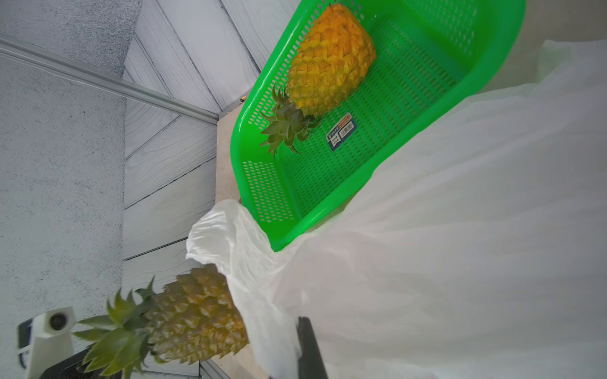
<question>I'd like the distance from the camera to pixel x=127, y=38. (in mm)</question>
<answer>That's 437 millimeters.</answer>
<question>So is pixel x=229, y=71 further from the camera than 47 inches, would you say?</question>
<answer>No</answer>
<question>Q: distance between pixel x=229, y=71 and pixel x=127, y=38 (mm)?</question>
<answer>Close to 200 millimeters.</answer>
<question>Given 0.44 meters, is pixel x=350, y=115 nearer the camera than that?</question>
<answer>Yes</answer>
